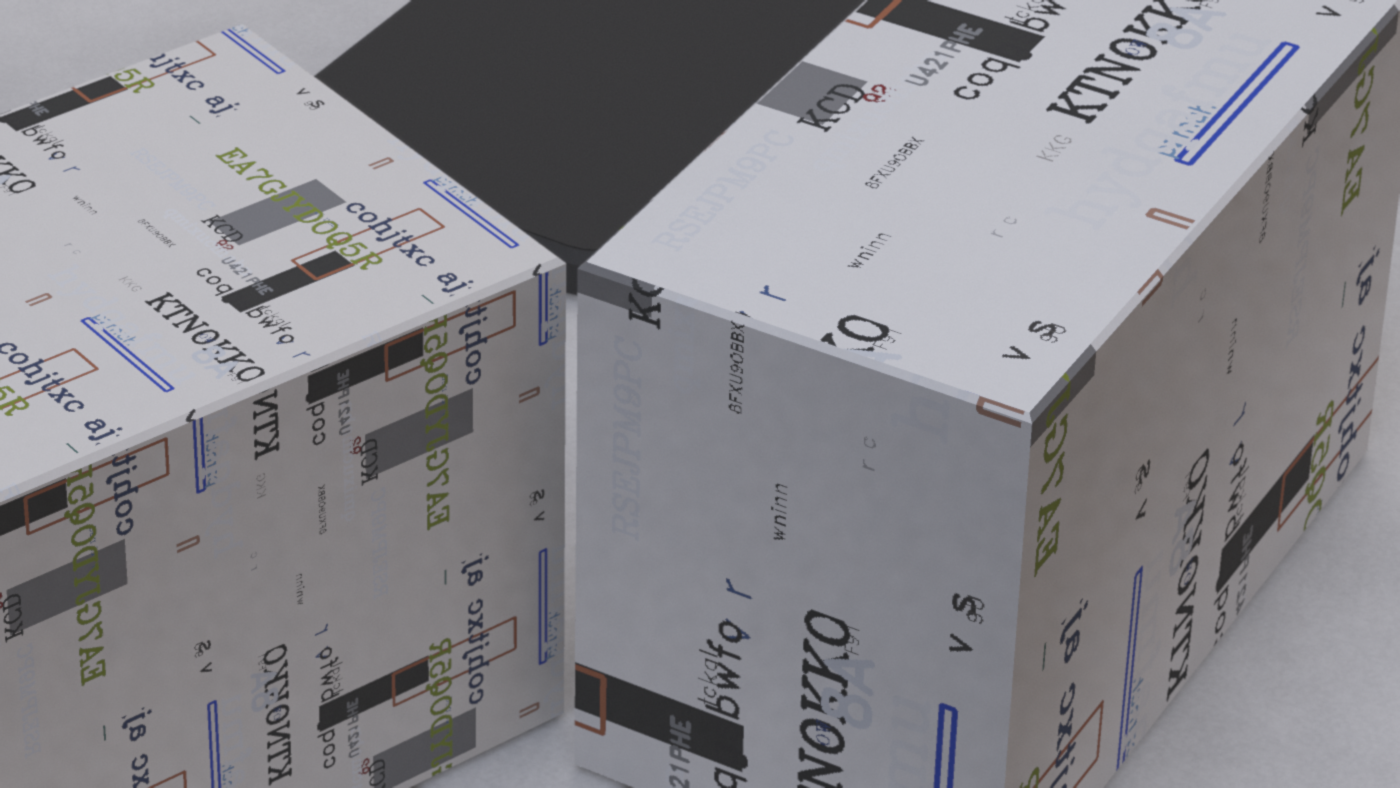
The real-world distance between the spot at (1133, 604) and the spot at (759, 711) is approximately 50 millimetres.
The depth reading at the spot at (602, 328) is 572 millimetres.
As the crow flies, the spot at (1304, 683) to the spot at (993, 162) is 91 millimetres.
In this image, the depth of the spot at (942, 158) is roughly 589 millimetres.
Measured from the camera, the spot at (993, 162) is 588 millimetres away.
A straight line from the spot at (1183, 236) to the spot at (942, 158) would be 33 millimetres long.
